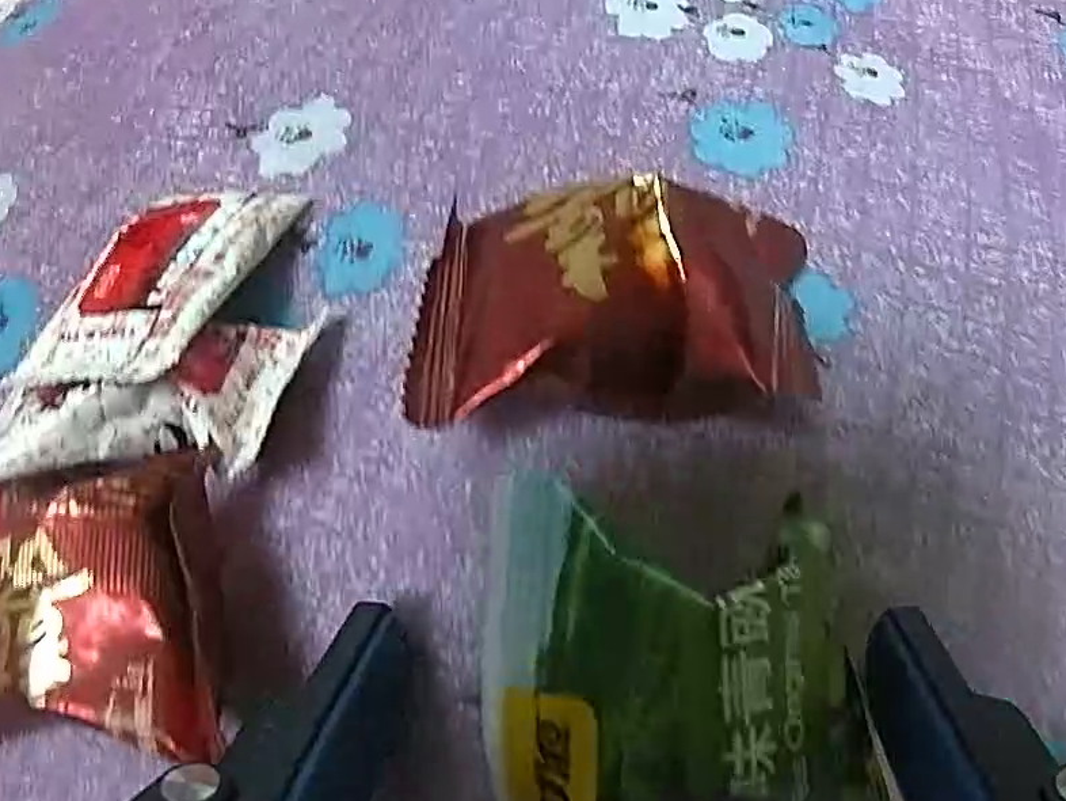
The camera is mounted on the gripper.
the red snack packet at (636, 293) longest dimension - 6cm
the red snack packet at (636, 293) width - 4cm
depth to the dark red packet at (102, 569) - 9cm
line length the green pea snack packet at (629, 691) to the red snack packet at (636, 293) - 6cm
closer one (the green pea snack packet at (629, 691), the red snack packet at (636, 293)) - the green pea snack packet
